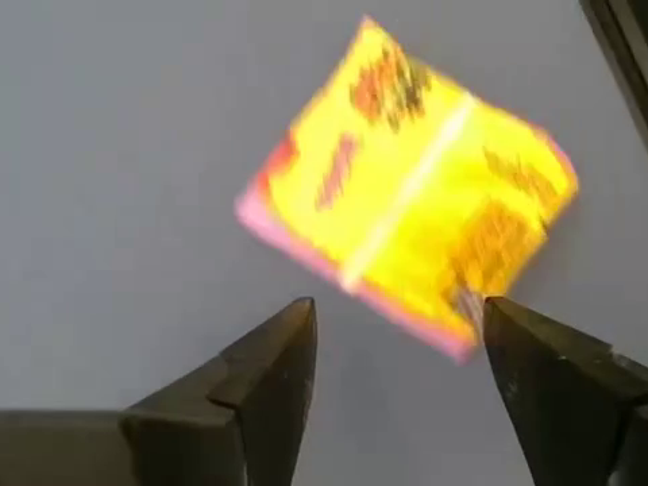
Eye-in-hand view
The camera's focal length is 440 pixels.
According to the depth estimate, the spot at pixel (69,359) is 13 cm from the camera.
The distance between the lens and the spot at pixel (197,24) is 14 cm.
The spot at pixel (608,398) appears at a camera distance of 6 cm.
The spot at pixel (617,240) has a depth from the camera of 14 cm.
